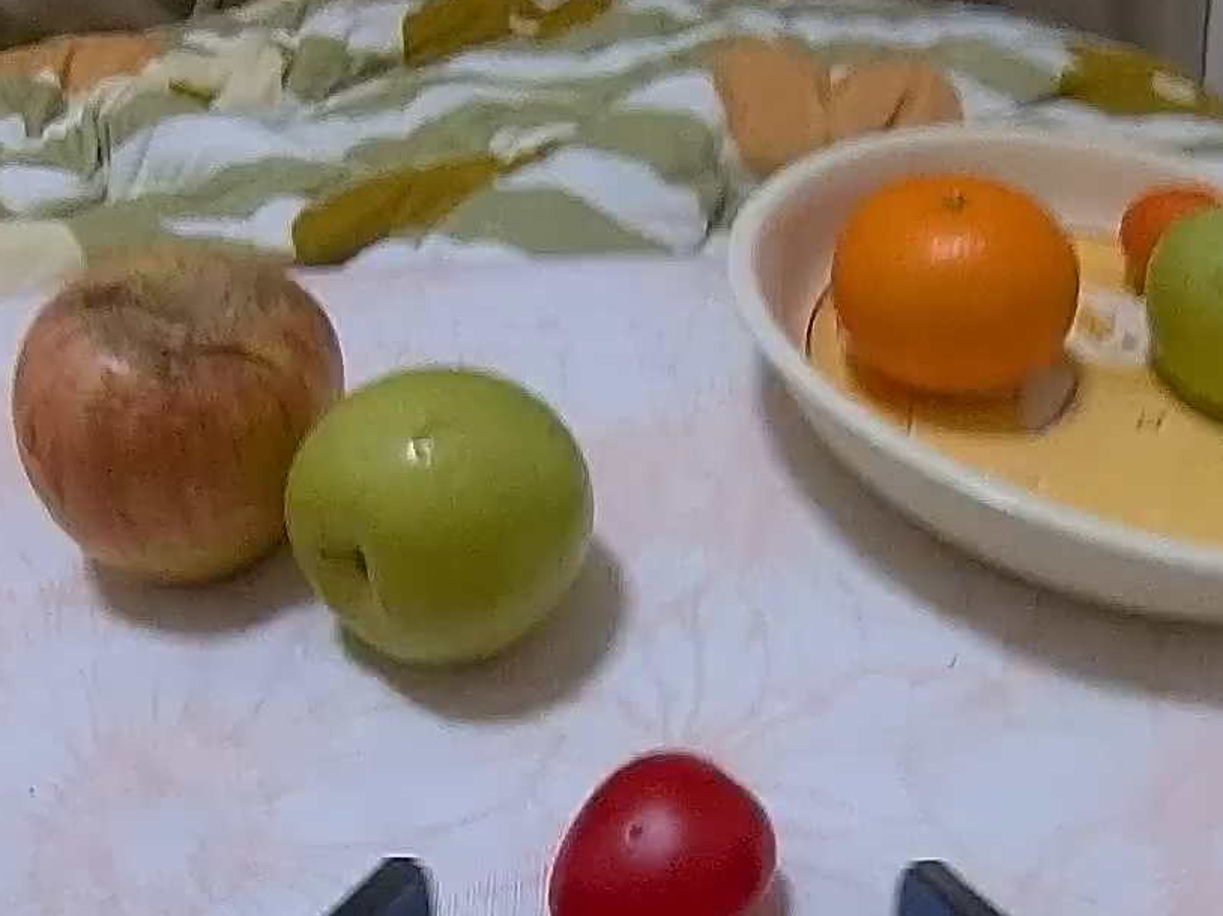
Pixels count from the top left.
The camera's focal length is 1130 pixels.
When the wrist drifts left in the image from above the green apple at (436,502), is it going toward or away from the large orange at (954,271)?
away from
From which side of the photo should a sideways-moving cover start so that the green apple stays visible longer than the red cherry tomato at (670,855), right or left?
right
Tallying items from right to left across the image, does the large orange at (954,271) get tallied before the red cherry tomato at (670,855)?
yes
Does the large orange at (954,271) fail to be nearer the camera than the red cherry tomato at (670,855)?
yes
